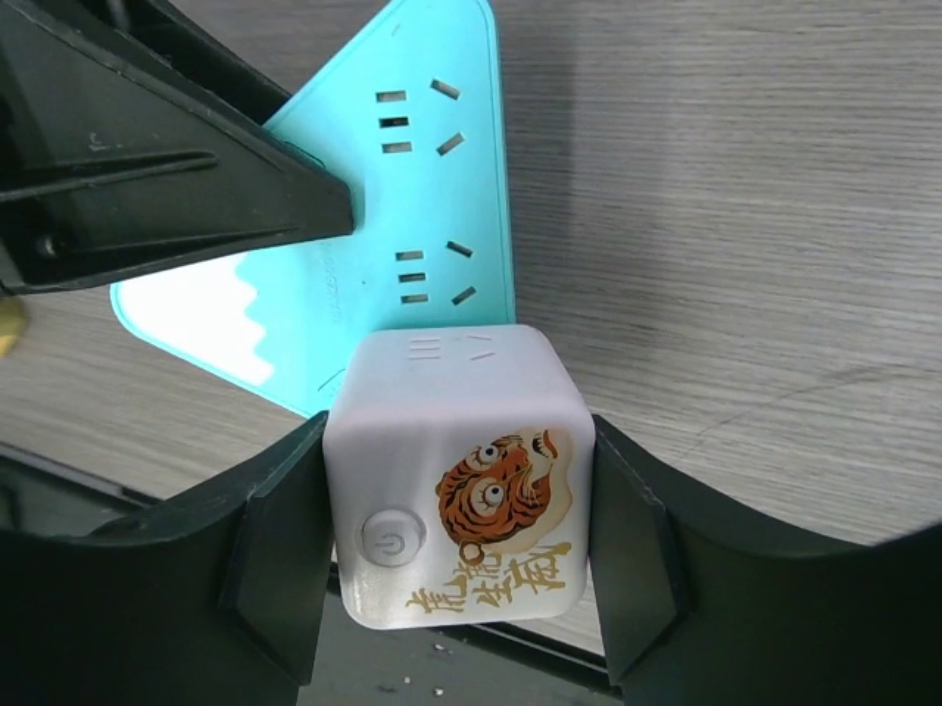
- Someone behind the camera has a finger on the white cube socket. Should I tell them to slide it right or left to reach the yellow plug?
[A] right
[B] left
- B
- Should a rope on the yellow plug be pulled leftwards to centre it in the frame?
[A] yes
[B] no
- B
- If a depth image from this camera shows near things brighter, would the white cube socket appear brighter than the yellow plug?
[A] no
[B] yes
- B
